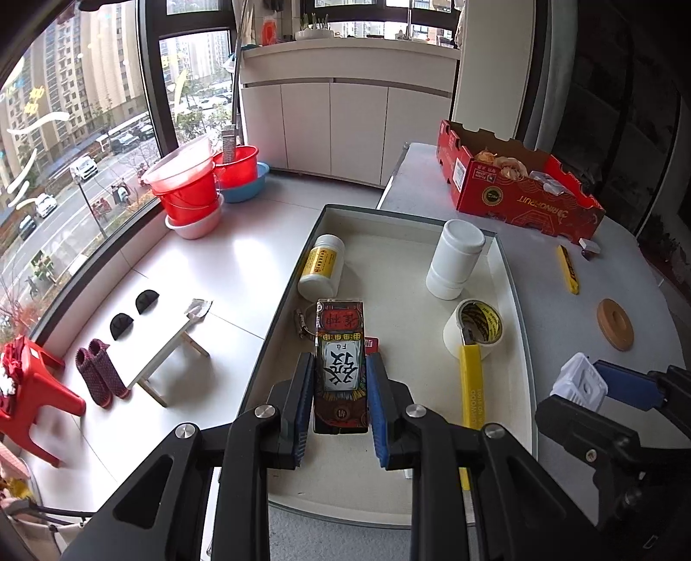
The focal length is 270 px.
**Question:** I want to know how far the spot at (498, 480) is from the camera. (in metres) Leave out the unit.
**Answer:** 0.045

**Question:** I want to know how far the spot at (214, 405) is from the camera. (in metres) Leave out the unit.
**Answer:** 0.676

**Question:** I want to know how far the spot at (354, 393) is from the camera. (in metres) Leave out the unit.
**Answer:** 0.111

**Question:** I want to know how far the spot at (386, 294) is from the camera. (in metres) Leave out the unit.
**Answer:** 0.247

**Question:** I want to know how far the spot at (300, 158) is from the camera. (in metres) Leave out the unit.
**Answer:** 1.370

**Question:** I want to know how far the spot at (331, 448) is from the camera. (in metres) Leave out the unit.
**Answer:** 0.162

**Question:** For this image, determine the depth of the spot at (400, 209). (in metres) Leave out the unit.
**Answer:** 0.350

